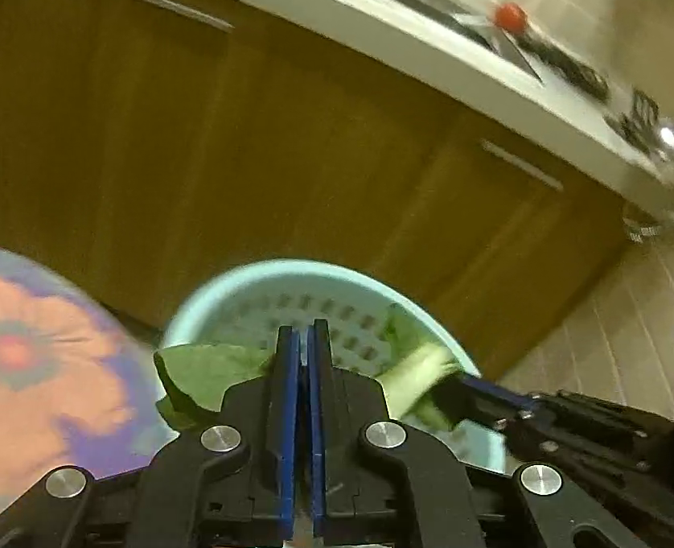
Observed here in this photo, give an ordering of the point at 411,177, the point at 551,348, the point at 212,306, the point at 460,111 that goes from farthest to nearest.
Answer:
the point at 551,348 → the point at 411,177 → the point at 460,111 → the point at 212,306

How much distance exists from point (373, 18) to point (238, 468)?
55.7 cm

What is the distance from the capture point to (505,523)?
7.1cm

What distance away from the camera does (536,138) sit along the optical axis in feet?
1.96

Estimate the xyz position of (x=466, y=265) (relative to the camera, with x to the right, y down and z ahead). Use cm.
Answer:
(20.7, -1.0, 77.2)

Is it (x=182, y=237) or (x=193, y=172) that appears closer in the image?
(x=193, y=172)

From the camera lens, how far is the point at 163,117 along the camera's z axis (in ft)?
2.15

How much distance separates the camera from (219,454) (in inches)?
2.97

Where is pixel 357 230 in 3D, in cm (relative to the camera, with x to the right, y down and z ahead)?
(3.1, -6.5, 74.8)

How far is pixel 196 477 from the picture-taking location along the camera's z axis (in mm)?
70

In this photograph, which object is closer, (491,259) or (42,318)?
(42,318)

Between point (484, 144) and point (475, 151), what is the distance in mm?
16

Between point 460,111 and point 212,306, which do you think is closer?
point 212,306

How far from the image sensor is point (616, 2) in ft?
2.61

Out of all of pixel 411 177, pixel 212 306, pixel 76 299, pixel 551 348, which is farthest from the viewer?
pixel 551 348

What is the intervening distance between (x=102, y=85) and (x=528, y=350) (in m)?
0.86

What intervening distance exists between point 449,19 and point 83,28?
62.1 centimetres

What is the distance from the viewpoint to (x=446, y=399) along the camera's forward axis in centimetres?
23.5

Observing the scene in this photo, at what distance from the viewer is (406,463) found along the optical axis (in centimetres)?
7.4

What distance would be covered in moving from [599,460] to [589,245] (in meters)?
0.63

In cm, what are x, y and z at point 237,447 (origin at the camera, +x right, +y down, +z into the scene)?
(-1.6, 2.9, 7.8)

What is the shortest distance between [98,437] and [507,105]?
0.57m

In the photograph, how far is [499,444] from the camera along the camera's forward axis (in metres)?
0.37
